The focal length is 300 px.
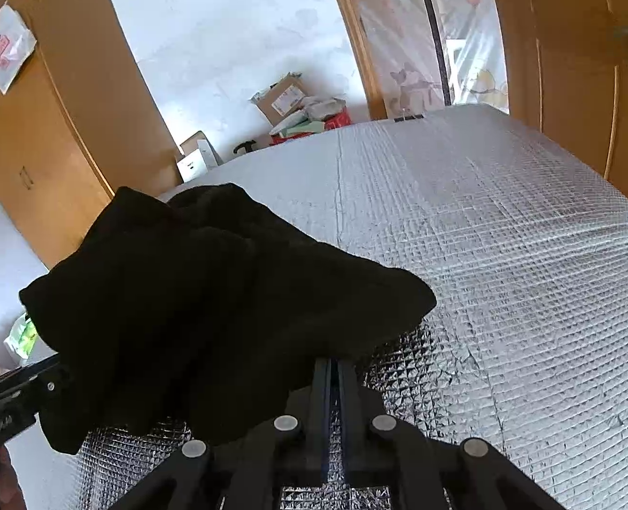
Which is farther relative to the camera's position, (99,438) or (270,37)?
(270,37)

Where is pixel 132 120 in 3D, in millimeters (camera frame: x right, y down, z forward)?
(-786, -601, 1020)

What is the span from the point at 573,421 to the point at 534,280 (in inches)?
3.64

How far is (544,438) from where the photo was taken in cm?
8.5

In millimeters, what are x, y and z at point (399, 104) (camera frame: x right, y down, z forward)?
(434, -807, 1384)

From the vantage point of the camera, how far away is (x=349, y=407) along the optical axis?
0.079 metres

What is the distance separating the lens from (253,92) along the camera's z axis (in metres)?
1.177

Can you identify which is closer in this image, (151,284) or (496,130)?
(151,284)

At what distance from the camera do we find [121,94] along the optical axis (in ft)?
3.106

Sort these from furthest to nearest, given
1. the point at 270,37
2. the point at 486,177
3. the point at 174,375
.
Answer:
the point at 270,37
the point at 486,177
the point at 174,375

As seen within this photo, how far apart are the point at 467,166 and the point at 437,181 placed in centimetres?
4.5

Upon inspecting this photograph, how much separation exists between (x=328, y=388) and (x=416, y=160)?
0.922ft

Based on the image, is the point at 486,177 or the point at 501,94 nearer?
the point at 486,177

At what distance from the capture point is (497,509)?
0.116ft

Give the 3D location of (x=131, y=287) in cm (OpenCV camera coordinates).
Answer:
(-9.7, 1.4, 13.5)

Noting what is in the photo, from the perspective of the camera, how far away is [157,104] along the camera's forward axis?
1192mm

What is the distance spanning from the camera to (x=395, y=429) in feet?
0.217

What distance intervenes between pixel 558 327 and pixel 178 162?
1.501 m

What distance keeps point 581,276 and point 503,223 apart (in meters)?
0.074

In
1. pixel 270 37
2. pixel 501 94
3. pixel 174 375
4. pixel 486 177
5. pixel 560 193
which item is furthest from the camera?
pixel 501 94

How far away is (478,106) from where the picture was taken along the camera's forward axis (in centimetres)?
41.0

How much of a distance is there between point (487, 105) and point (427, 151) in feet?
0.797

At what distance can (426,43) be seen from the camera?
3.788 ft
